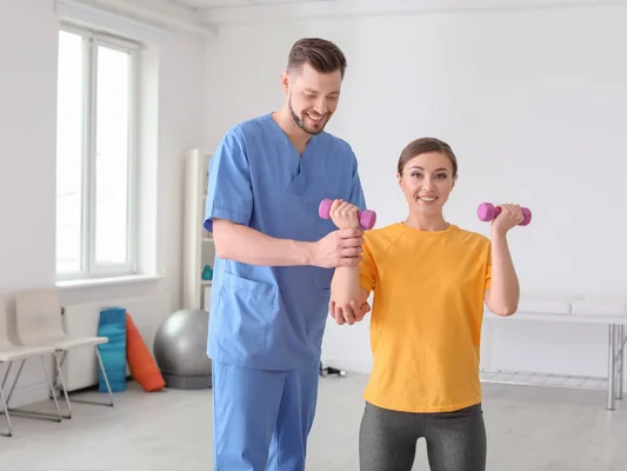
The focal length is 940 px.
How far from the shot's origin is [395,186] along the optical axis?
6.47 m

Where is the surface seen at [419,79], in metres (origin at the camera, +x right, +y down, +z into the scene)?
(0.72, -1.06, 6.43)

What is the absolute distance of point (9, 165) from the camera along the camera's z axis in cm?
510

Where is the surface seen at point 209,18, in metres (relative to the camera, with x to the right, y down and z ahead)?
(-0.76, -1.59, 6.89)

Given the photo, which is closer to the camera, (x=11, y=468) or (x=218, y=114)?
(x=11, y=468)

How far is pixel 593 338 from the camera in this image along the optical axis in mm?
6045

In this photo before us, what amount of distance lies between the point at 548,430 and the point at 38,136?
10.5 feet

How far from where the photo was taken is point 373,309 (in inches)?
80.0

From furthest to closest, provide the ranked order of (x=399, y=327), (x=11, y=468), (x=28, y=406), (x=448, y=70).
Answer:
1. (x=448, y=70)
2. (x=28, y=406)
3. (x=11, y=468)
4. (x=399, y=327)

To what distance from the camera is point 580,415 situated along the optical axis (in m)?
5.26

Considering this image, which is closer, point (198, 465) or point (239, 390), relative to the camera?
point (239, 390)

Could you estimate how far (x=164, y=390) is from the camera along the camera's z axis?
18.9 ft

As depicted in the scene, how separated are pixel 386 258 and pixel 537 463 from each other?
2571 millimetres

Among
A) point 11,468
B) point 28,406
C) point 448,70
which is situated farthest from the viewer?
point 448,70

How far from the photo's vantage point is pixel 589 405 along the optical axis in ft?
18.2

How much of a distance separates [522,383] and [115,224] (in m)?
2.89

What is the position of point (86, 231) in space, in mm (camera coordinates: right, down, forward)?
(-1452, -26, 6007)

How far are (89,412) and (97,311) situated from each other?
2.69 ft

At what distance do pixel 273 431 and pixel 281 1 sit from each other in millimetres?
4812

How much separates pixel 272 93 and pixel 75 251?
186cm

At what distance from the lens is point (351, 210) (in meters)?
1.87

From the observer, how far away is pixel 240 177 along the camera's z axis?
2223 mm

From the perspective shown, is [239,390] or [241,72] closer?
[239,390]
